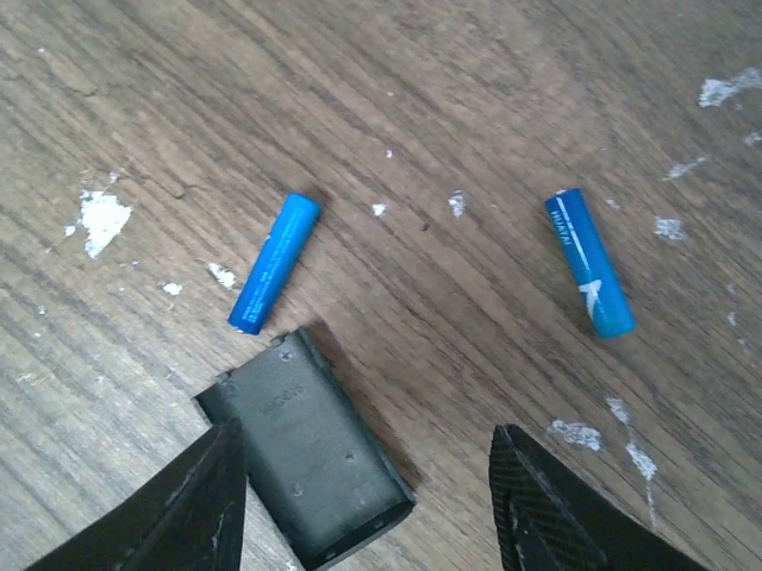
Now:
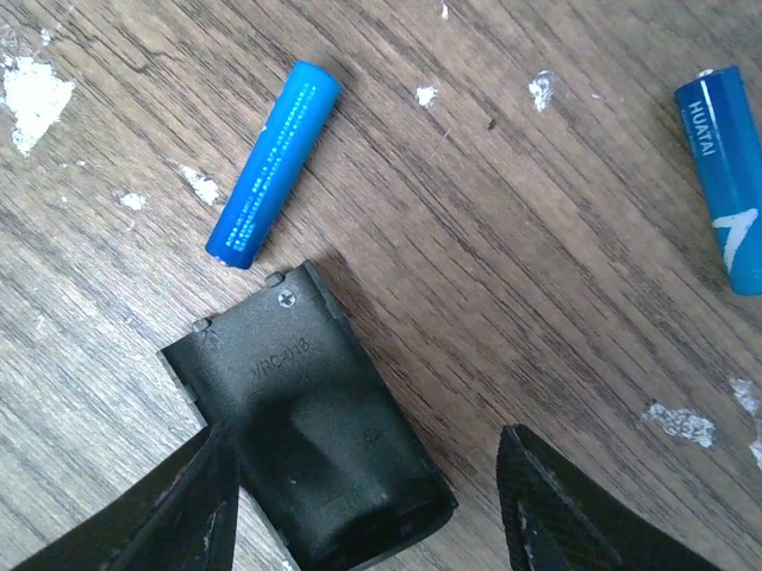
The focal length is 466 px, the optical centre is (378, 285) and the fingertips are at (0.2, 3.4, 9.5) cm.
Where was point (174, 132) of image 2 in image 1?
[203, 239]
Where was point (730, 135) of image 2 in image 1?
[580, 231]
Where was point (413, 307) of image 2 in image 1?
[378, 357]
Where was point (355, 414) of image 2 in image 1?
[338, 439]
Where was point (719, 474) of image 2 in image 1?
[607, 470]
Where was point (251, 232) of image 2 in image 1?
[261, 309]
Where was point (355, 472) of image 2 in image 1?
[340, 485]
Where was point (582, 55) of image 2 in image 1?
[483, 179]
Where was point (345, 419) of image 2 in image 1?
[331, 443]
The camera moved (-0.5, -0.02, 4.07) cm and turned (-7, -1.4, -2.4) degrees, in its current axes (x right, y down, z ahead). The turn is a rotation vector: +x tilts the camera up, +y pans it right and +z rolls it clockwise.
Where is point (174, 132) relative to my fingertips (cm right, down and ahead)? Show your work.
Match in image 1: (203, 239)
Lens distortion: small
Without the rotation = (203, 239) rotated by (7, 1.4, 2.4) degrees = (216, 174)
Disparity in x = 216 − 174 = 42 px
Pixels from centre = 216 − 378 = -162 px
Depth = (focal length × move right − pixels from centre × move ahead) ÷ disparity = (466 × (-0.5) − (-162) × 4.07) ÷ 42 = (-233 − (-659.34)) ÷ 42 = 426.34 ÷ 42 = 10.2 cm
Right of the camera = (x − centre x) × depth ÷ focal length = (174 − 378) × 10.2 ÷ 466 = -4.5 cm
Down from the camera = (y − centre y) × depth ÷ focal length = (132 − 285) × 10.2 ÷ 466 = -3.3 cm
From the fingertips = (right, down, depth) − fingertips = (-4.5, -3.3, 10.2) − (0.2, 3.4, 9.5) = (-4.7, -6.7, 0.7) cm
Would the fingertips close on that exact spot? no
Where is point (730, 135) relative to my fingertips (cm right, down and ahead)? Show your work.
Match in image 1: (580, 231)
Lens distortion: small
Without the rotation = (580, 231) rotated by (7, 1.4, 2.4) degrees = (601, 180)
Disparity in x = 601 − 730 = -129 px
Pixels from centre = 601 − 378 = 223 px
Depth = (focal length × move right − pixels from centre × move ahead) ÷ disparity = (466 × (-0.5) − 223 × 4.07) ÷ (-129) = (-233 − 907.61) ÷ (-129) = -1140.61 ÷ (-129) = 8.8 cm
Right of the camera = (x − centre x) × depth ÷ focal length = (730 − 378) × 8.8 ÷ 466 = 6.6 cm
Down from the camera = (y − centre y) × depth ÷ focal length = (135 − 285) × 8.8 ÷ 466 = -2.8 cm
From the fingertips = (right, down, depth) − fingertips = (6.6, -2.8, 8.8) − (0.2, 3.4, 9.5) = (6.4, -6.2, -0.7) cm
Would the fingertips close on that exact spot? no
